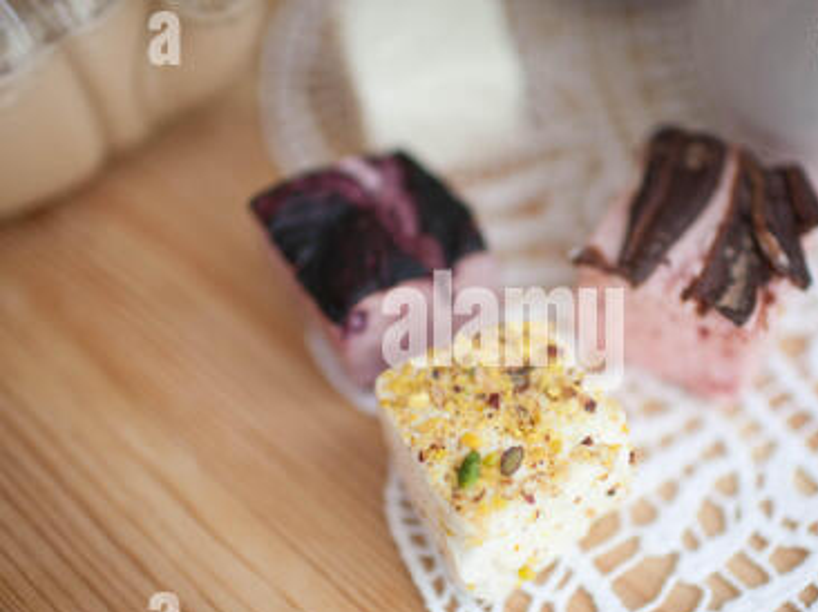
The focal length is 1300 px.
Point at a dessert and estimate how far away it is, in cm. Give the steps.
Position in the image: (503, 452)
Endpoints: (461, 333), (546, 566)
Span in pixels = √((546 - 461)² + (566 - 333)²) = 248 px
Real span ≈ 3.9 cm
Depth = focal length · real span / span in pixels = 1300 · 3.9 / 248 = 20.4 cm
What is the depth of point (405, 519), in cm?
22.4
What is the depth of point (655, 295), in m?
0.223
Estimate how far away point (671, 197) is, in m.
0.230
